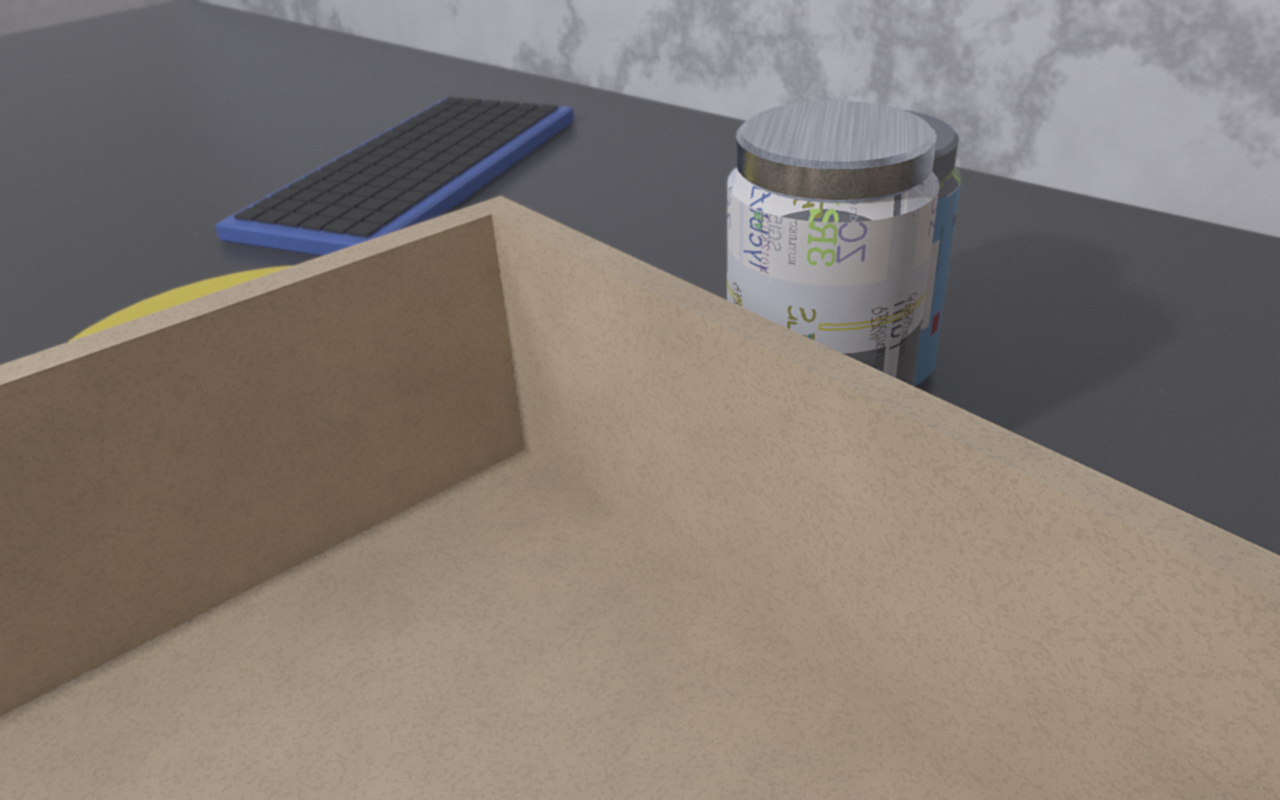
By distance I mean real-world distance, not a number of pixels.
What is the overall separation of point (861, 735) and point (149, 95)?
99.0 centimetres

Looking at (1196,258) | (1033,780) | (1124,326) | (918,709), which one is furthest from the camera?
(1196,258)

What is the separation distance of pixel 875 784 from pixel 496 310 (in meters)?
0.233

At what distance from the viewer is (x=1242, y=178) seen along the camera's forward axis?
60.9 centimetres

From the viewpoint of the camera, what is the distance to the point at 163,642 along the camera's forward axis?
0.364 m

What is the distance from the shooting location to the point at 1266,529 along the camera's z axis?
0.392 meters

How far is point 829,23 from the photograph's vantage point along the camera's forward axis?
2.471 ft

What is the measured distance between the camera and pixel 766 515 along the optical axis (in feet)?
1.076

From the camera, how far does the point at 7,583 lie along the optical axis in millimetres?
322

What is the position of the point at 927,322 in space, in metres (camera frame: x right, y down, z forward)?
(0.136, -0.037, 0.462)

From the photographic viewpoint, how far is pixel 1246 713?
21.8cm

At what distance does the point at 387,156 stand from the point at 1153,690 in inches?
26.50

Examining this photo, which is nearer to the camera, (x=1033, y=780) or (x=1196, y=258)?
(x=1033, y=780)

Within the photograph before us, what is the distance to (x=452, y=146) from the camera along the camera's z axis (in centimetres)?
78.3

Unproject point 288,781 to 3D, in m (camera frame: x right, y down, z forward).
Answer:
(-0.112, 0.122, 0.312)

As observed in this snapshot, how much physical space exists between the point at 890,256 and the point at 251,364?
0.231 meters

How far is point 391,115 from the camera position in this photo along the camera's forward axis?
90.7 cm

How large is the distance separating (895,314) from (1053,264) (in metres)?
0.281

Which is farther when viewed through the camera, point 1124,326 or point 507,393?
point 1124,326

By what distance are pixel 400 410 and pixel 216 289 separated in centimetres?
25.5

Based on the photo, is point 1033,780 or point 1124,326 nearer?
point 1033,780

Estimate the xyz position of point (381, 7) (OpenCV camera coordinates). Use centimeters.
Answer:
(-29.8, -45.2, 112.7)

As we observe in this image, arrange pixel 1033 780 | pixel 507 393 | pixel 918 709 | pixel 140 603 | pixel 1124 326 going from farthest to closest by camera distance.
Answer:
pixel 1124 326
pixel 507 393
pixel 140 603
pixel 918 709
pixel 1033 780
